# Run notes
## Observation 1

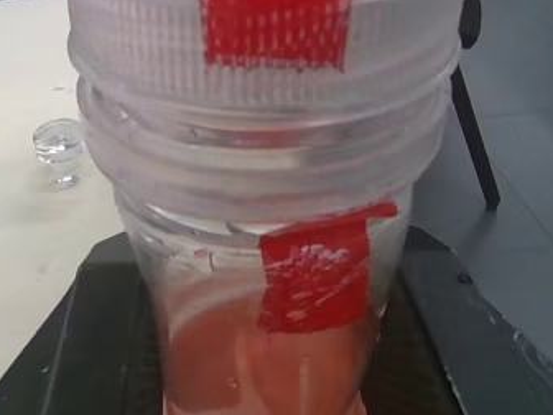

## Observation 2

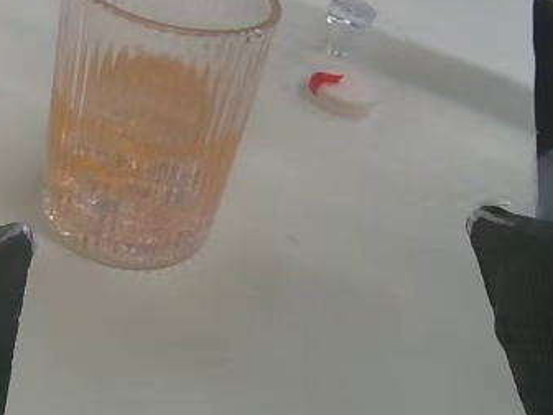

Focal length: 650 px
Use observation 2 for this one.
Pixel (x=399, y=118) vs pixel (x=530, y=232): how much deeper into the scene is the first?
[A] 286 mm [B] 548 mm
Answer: A
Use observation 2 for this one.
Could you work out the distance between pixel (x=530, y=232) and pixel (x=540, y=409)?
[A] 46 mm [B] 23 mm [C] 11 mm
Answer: B
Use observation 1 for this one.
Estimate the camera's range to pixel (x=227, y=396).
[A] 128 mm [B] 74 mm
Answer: B
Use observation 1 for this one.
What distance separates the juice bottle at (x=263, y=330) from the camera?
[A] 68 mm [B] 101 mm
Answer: A
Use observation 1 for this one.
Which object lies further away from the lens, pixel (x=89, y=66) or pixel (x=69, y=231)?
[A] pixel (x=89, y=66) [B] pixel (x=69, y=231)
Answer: B
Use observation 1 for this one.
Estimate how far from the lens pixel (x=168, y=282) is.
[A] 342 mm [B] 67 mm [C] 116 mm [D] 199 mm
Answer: B
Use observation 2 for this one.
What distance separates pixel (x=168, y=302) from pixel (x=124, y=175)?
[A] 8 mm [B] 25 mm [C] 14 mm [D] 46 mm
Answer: D
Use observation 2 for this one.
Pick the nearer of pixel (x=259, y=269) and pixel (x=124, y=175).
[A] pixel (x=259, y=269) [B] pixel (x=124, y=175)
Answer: B
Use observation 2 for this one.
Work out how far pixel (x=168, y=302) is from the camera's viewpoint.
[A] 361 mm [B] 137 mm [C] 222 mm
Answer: C
